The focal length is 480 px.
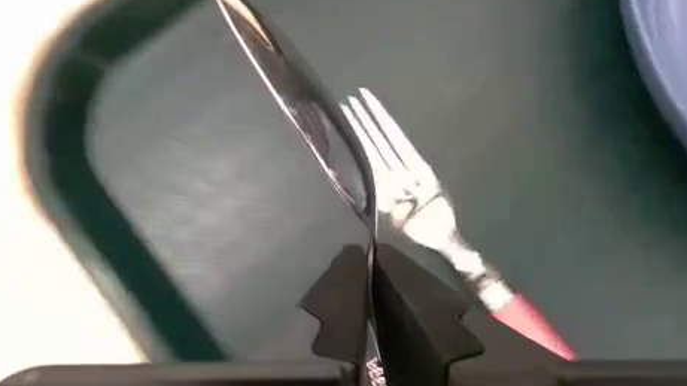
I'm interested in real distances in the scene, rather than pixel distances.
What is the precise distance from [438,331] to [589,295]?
0.160 metres

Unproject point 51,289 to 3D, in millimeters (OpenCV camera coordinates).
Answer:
(-119, 39, 191)

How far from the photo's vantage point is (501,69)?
218 millimetres

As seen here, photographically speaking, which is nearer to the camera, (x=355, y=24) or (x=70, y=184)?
(x=70, y=184)

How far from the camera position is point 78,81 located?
0.661 ft

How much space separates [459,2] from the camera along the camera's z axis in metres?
0.224

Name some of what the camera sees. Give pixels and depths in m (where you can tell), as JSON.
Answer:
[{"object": "fork", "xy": [416, 200], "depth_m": 0.202}, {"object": "spoon", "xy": [288, 73]}]

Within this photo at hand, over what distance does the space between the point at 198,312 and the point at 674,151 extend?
0.699ft

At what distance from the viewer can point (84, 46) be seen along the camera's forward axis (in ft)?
0.660

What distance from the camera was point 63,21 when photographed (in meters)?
0.217

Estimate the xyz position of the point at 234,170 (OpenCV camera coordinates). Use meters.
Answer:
(-0.046, -0.010, 0.203)

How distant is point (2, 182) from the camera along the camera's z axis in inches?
7.83

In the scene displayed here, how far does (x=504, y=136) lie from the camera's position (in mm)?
212

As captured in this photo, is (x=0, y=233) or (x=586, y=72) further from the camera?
(x=586, y=72)

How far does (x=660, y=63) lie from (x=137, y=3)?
0.743 ft

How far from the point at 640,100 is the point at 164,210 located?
0.213m

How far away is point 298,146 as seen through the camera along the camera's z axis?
20.6 cm
